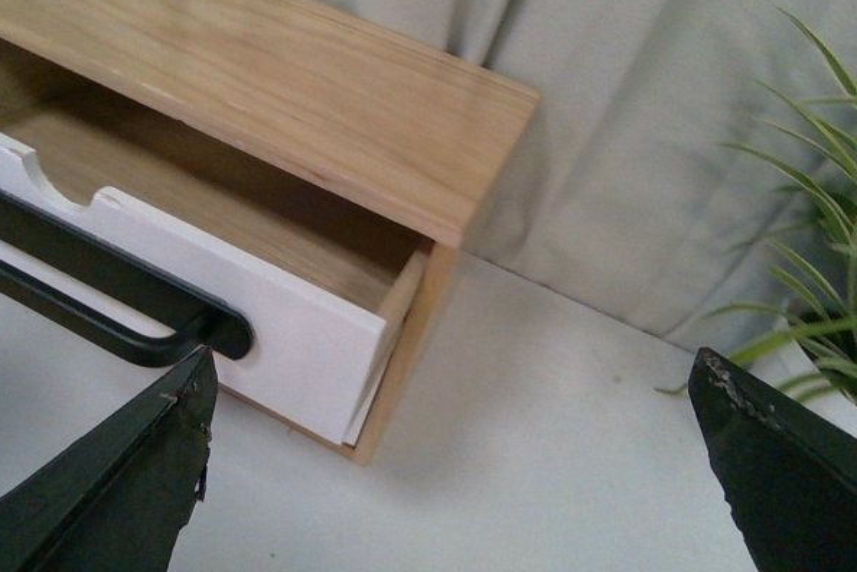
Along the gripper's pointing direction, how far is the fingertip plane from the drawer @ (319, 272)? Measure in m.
0.220m from the fingertips.
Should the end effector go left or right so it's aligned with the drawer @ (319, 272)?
My answer: left.
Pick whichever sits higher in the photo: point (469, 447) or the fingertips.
In the photo, the fingertips appear higher than point (469, 447).
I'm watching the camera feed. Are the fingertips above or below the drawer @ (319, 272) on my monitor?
In the 2D image, the fingertips are below the drawer @ (319, 272).
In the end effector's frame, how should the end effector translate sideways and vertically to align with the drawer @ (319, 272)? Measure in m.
Go 0.056m to the left and 0.130m down.
